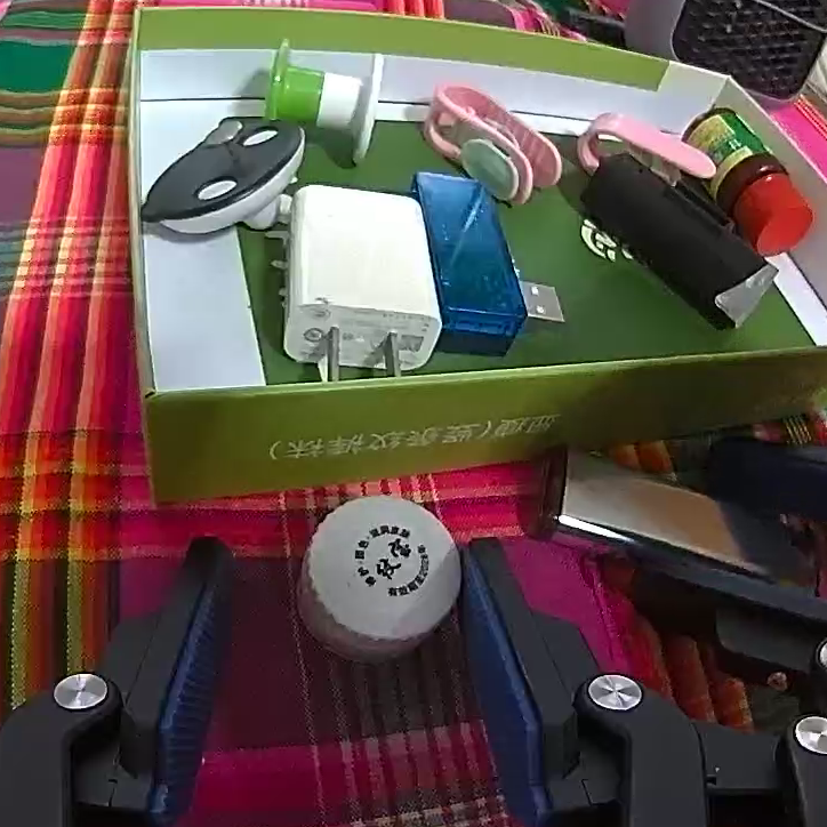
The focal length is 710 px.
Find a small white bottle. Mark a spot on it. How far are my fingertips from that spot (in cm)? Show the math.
Where the fingertips would meet: pixel (338, 560), depth ≈ 13.1 cm
Small white bottle: pixel (383, 584), depth ≈ 11.3 cm
Ahead = object depth - fingertip depth = 11.3 - 13.1 = -1.8 cm
Right of the fingertips ≈ 0.7 cm
Down from the fingertips ≈ -0.1 cm
Total distance = sqrt(ahead^2 + right^2 + down^2) = sqrt((-1.8)^2 + 0.7^2 + (-0.1)^2) = 1.9 cm
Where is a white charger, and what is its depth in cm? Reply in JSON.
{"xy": [360, 281], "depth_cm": 14.8}
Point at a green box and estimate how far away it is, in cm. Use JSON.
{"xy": [503, 418], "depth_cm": 13.2}
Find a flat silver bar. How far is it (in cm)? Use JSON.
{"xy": [651, 521], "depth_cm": 13.9}
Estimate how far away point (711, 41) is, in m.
0.279
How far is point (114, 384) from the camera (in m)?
0.146
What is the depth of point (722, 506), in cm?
14.4
